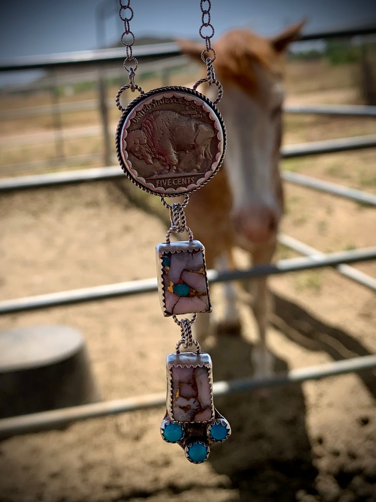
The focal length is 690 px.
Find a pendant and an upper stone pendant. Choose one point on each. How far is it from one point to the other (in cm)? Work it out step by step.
Pendant: pixel (171, 140), depth ≈ 13.6 cm
Upper stone pendant: pixel (182, 277), depth ≈ 14.2 cm
Offset across the image ≈ 2.7 cm
Depth offset = 14.2 - 13.6 = 0.6 cm
Distance = √(offset across the image² + depth offset²) = √(2.7² + 0.6²) = 2.8 cm
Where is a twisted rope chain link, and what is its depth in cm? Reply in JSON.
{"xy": [177, 218], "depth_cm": 14.3}
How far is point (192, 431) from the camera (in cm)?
15.1
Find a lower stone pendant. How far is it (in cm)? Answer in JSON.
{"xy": [192, 406], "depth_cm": 14.9}
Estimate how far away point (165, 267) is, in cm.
14.3
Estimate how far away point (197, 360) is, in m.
0.149
